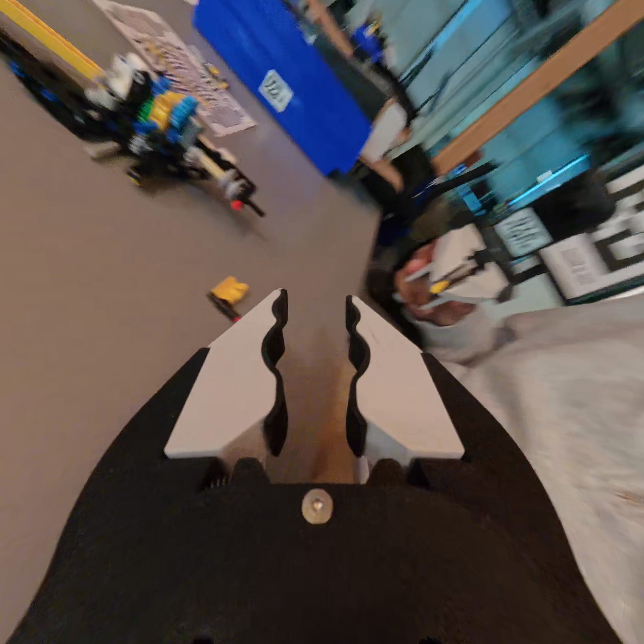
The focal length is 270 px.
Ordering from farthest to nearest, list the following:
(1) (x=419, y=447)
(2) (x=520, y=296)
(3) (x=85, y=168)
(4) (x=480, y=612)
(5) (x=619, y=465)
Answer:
(2) (x=520, y=296) > (5) (x=619, y=465) > (3) (x=85, y=168) > (1) (x=419, y=447) > (4) (x=480, y=612)

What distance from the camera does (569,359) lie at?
0.271 m

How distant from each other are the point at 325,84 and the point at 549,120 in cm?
638.9

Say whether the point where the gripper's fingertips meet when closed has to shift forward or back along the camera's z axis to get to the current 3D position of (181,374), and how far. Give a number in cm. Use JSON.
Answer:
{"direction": "back", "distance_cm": 6.9}

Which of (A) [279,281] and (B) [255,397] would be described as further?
(A) [279,281]

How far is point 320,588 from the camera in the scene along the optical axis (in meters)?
0.041

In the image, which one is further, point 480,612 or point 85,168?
point 85,168

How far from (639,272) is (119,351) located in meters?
0.875

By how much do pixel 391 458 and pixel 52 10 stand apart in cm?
37.9

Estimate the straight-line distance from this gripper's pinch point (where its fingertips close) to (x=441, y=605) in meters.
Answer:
0.127

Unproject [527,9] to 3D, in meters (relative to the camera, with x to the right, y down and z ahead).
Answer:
(3.020, -4.588, 3.972)

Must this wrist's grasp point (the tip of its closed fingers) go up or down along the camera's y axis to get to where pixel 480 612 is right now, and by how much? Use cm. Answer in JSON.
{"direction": "down", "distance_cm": 5.6}

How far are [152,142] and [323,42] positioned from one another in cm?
35.8

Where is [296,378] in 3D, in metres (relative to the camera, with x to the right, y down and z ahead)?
(-0.020, 0.044, 0.210)

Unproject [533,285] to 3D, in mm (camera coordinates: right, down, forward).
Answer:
(1603, -273, 2048)

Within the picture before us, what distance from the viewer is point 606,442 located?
0.212 m

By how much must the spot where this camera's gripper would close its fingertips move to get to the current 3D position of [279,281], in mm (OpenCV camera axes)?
(-39, -23, 99)

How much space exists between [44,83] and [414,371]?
0.254m

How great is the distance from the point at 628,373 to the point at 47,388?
40.2 centimetres

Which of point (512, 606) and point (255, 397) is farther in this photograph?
point (255, 397)

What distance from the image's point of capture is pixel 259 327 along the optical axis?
105 millimetres

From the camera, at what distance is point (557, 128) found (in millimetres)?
4526

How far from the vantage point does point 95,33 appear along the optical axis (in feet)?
0.753

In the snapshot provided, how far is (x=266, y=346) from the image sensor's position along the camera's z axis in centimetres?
9.6

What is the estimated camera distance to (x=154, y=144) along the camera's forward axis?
0.192 meters

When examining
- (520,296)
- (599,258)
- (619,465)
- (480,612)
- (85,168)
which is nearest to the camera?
(480,612)

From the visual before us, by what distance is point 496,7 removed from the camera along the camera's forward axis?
4346mm
